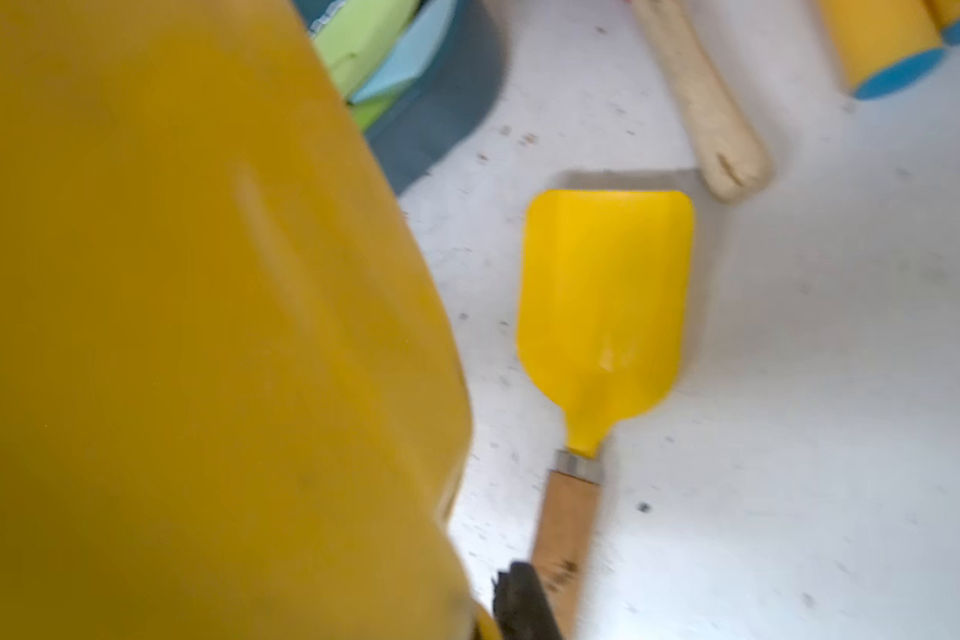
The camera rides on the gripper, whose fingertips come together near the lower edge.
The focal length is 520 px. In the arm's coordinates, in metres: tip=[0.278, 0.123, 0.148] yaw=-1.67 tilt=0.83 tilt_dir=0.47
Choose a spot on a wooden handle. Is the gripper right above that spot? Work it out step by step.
Wooden handle: at (728, 147)
Going straight down, the gripper lands at: (599, 511)
Gap right in the picture ≈ 0.055 m
Gap up in the picture ≈ 0.123 m
Picture right, in the arm's axes = (cos(yaw), sin(yaw)) = (cos(-1.67), sin(-1.67)) = (-0.099, -0.995)
Picture up, in the arm's axes = (-sin(yaw), cos(yaw)) = (0.995, -0.099)
Move = gap right * picture right + gap up * picture up = 0.055 * (-0.099, -0.995) + 0.123 * (0.995, -0.099) = (0.117, -0.067) m
Target = tip + move = (0.278, 0.123) + (0.117, -0.067) = (0.395, 0.056) m
Length of the move = sqrt(0.117^2 + (-0.067)^2) = 0.135 m
Lined up (within 0.02 m)? 0.135 >= 0.02, so no
